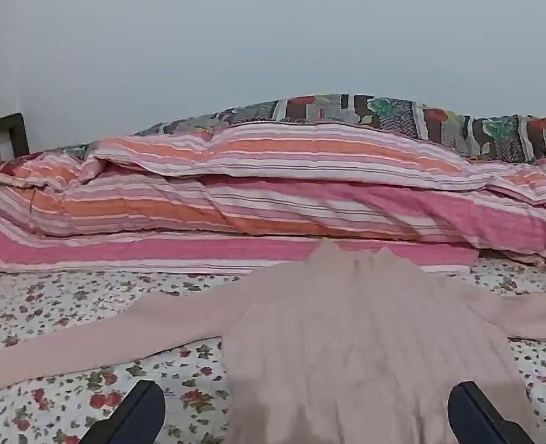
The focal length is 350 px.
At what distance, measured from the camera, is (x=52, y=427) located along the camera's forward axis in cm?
27.1

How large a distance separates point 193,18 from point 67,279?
0.713 metres

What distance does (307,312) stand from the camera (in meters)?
0.466

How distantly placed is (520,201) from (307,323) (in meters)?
0.502

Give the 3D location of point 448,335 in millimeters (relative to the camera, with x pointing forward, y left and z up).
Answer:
(391, -229, -143)

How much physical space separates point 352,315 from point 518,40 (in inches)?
33.13

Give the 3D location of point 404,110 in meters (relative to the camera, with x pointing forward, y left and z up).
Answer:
(0.709, -0.284, 0.261)

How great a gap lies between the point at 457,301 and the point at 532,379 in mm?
183

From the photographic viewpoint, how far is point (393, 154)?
61.3cm

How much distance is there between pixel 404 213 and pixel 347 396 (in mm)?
375

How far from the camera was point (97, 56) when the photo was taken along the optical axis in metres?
0.880

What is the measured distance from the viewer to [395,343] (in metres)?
0.387

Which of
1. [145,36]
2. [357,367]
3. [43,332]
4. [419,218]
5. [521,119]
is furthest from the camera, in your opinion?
[145,36]

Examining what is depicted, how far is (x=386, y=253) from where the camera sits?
578 mm

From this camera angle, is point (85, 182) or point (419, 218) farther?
point (85, 182)

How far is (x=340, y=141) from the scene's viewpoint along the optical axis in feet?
2.063

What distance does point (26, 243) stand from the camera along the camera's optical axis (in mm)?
655

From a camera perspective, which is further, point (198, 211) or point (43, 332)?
point (198, 211)

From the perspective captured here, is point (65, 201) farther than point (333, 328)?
Yes

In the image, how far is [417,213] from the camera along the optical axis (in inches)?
23.15

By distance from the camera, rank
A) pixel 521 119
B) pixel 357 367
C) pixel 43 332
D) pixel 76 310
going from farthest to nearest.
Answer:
pixel 521 119, pixel 76 310, pixel 43 332, pixel 357 367

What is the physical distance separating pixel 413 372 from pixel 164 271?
434 millimetres

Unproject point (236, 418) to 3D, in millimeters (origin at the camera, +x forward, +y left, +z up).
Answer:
(298, 40, -190)
